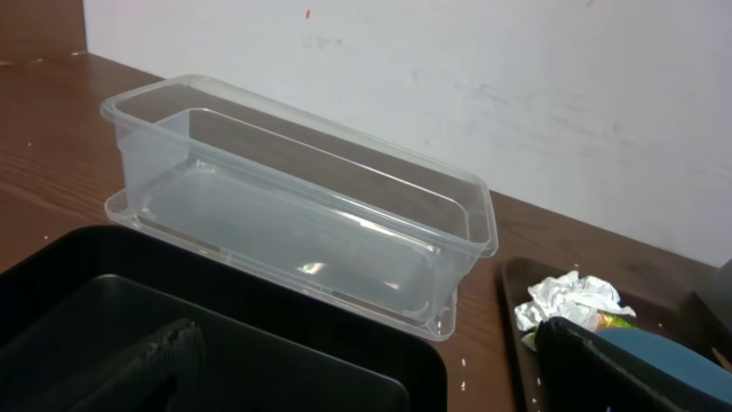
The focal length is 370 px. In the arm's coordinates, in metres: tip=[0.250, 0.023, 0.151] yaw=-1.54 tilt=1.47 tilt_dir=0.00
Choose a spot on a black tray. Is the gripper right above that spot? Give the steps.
Black tray: pixel (301, 356)
Where the gripper would land: below the image
Error right in the image ≈ 0.002 m
Error up in the image ≈ 0.109 m
Image right, in the arm's axes = (cos(yaw), sin(yaw)) = (cos(-1.54), sin(-1.54)) = (0.031, -1.000)
Image up, in the arm's axes = (-sin(yaw), cos(yaw)) = (1.000, 0.031)
Move = error right × image right + error up × image up = 0.002 × (0.031, -1.000) + 0.109 × (1.000, 0.031) = (0.109, 0.001) m
New position = tip + move = (0.250, 0.023) + (0.109, 0.001) = (0.359, 0.024) m
Distance to move = √(0.109² + 0.001²) = 0.109 m
Lined up (within 0.02 m)? 0.109 ≥ 0.02, so no
